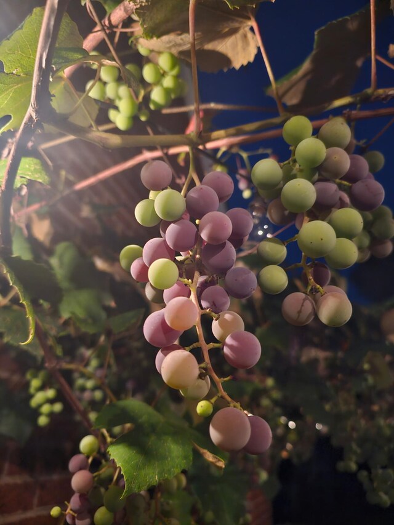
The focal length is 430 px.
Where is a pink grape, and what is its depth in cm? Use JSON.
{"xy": [242, 349], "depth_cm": 18.2}
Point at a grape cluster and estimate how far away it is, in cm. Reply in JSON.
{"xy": [196, 291], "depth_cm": 20.6}
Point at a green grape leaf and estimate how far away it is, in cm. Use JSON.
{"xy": [145, 445], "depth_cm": 22.5}
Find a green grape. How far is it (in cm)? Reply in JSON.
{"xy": [316, 239], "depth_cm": 19.4}
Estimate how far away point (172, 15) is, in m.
0.239
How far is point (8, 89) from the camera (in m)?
0.208
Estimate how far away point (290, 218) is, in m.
0.236
